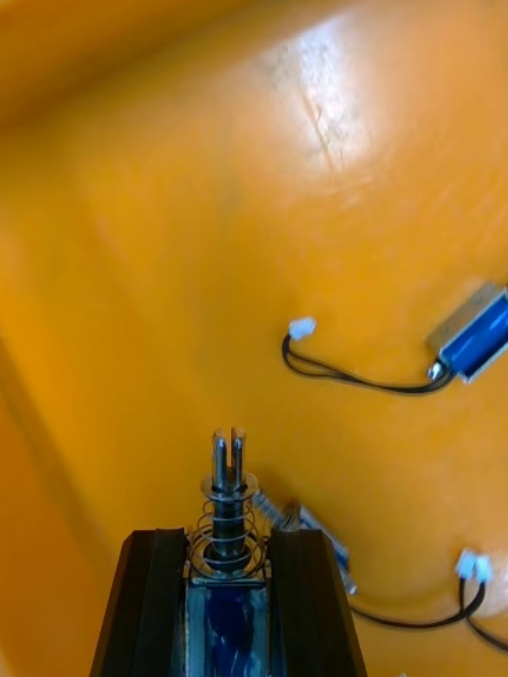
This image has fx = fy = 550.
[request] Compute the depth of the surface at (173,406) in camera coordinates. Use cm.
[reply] 20.4 centimetres.
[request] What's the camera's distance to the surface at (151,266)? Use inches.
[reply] 7.5 inches.
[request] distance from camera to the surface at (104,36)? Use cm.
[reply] 14.6 centimetres.
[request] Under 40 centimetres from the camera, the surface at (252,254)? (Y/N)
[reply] Y.
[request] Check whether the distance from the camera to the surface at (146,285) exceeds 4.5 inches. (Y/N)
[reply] Y.
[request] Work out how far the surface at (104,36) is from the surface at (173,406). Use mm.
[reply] 126 millimetres.
